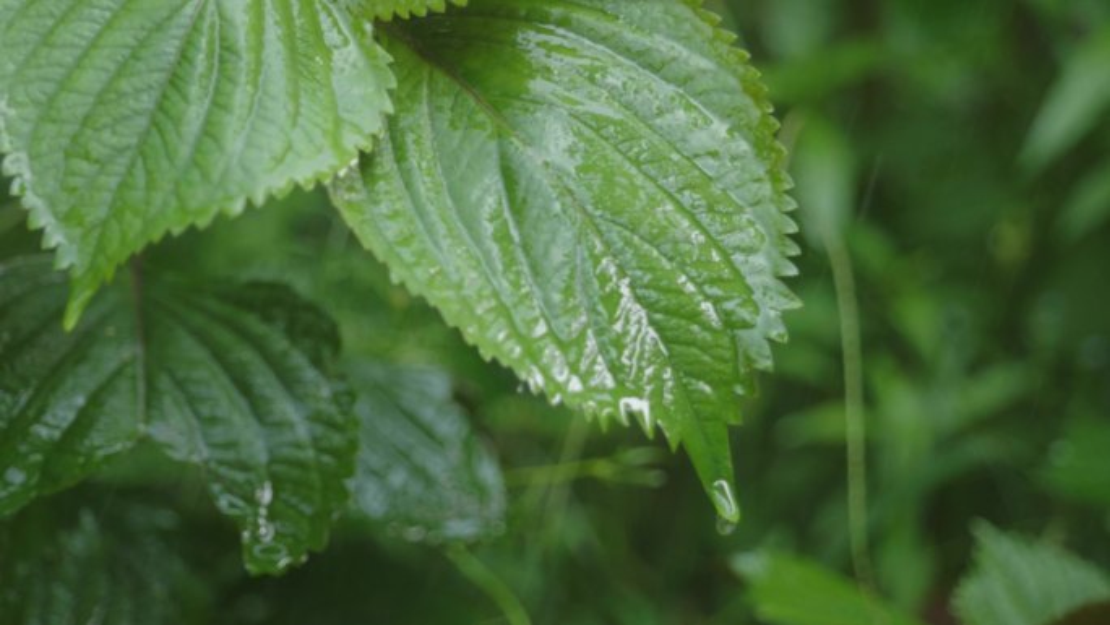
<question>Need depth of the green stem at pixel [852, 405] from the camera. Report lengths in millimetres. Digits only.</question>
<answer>597</answer>
